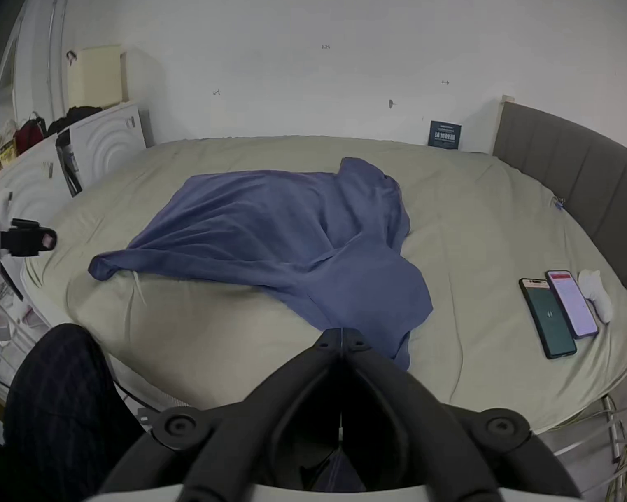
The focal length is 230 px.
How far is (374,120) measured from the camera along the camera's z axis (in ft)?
3.42

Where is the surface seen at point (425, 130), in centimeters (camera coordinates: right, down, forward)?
(57.5, -62.5, 100.8)

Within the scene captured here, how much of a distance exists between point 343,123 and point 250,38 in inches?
28.27

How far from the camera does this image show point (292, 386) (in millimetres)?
69

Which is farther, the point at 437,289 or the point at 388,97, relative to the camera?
the point at 388,97

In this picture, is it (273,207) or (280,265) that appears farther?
(273,207)

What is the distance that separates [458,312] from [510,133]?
99.3cm

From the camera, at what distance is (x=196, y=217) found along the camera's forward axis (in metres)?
0.47

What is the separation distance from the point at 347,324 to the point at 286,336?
7.9 centimetres

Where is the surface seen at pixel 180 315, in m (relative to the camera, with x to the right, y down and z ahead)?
(-0.201, 0.098, 0.310)

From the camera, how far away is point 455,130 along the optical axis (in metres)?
0.96

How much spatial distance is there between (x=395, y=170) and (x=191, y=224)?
0.59 meters

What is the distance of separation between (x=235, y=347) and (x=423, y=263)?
0.32 metres

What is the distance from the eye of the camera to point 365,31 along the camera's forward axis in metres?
0.76

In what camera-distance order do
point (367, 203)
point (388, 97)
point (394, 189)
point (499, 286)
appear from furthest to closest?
point (388, 97), point (394, 189), point (367, 203), point (499, 286)

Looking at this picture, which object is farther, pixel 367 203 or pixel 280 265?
pixel 367 203

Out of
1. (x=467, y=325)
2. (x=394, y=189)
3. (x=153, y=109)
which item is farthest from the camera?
(x=153, y=109)

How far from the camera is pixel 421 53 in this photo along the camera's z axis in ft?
2.50

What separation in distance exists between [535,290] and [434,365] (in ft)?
0.83

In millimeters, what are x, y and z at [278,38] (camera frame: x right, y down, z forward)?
(-216, -1054, 849)

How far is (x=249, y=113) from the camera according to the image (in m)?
1.14

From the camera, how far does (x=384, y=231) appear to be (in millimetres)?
407

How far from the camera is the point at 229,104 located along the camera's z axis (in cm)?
112.1
